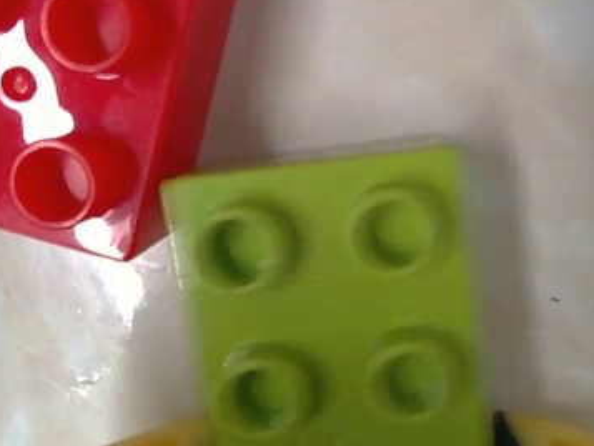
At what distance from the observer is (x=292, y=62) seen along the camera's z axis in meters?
0.09

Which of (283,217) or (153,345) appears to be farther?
(153,345)

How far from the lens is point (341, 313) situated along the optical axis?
7.2cm

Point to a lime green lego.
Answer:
[340, 370]

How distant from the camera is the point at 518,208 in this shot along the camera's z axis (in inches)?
3.40

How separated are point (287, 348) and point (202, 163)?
30mm

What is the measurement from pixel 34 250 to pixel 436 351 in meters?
0.06

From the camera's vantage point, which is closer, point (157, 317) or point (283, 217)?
point (283, 217)

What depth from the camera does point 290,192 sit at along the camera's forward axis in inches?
2.77

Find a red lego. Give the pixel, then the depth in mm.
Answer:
[47,44], 65 mm

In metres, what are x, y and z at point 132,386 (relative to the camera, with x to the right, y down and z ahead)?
(-0.023, 0.023, 0.097)

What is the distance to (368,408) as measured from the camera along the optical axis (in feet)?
0.24

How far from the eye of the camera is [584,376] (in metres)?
0.09

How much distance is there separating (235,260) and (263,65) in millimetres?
28

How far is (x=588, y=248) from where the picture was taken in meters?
0.09

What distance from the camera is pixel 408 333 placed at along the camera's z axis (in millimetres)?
71

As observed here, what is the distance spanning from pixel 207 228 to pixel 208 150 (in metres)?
0.02

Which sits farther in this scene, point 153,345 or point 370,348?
point 153,345

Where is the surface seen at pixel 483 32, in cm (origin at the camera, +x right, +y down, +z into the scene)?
(2.4, -2.5, 8.3)
